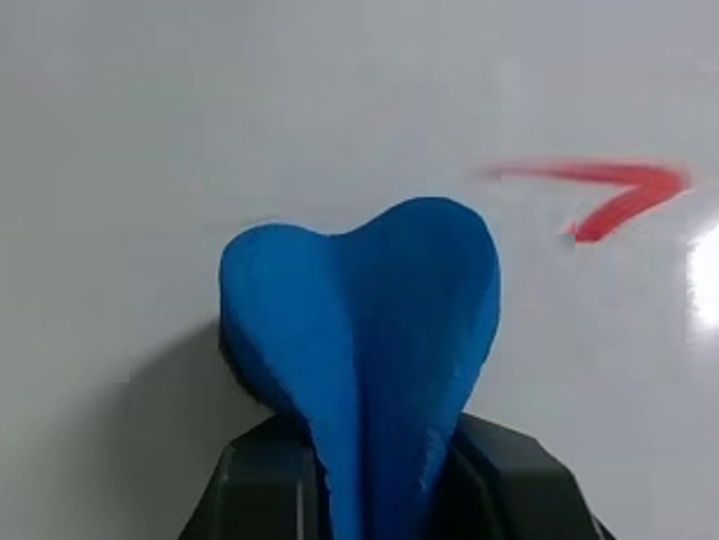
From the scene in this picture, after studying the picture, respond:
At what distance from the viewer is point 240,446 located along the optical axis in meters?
0.084

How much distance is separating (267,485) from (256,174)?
60 mm

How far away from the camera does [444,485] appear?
8.3cm

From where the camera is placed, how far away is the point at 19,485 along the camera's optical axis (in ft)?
0.347

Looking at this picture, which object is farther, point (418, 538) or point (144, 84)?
point (144, 84)

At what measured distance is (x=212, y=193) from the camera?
0.122m

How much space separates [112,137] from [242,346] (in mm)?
44

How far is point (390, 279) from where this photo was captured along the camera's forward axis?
0.102m

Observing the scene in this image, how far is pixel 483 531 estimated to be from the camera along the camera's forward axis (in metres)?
0.072

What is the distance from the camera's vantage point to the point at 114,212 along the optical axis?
12.0 centimetres

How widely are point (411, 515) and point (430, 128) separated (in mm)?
65

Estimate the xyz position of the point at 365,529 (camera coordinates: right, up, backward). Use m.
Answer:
(0.000, -0.024, -0.082)

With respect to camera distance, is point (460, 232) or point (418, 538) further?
point (460, 232)

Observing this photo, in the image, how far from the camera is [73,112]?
0.125 meters

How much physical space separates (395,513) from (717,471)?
54mm

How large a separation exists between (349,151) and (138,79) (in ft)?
0.102

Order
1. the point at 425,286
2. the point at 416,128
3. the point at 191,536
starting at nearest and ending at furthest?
the point at 191,536, the point at 425,286, the point at 416,128

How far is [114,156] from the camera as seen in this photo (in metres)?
0.123

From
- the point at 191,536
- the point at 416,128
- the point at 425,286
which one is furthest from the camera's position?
the point at 416,128

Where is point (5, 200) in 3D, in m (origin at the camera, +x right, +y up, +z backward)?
(-0.047, 0.009, -0.119)

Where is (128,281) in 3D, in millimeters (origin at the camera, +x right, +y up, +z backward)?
(-30, -1, -117)

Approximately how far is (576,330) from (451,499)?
0.162ft
